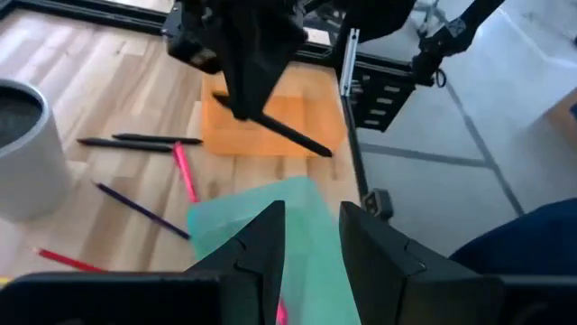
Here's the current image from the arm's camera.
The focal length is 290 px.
Prompt: What's the distance to the spot at pixel (433, 185) from the camera position?
Response: 1.86m

Prompt: If I'm looking through this camera, how far away is the spot at pixel (510, 42)?
Response: 3.72m

Prompt: What depth does the camera see the spot at pixel (196, 210) at?
Response: 0.38m

Prompt: Who's farther from the camera here, the spot at pixel (457, 239) or the white pot located at (27, 145)?
Response: The spot at pixel (457, 239)

Prompt: From this vantage point, how far off is the spot at pixel (420, 183)?
Response: 1.85m

Prompt: The spot at pixel (411, 108) nearer to the lens than the spot at pixel (263, 194)? Return a boolean.
Response: False

Prompt: Estimate the distance that separates the spot at pixel (411, 108) and the white pot located at (27, 145).
Response: 2.42m

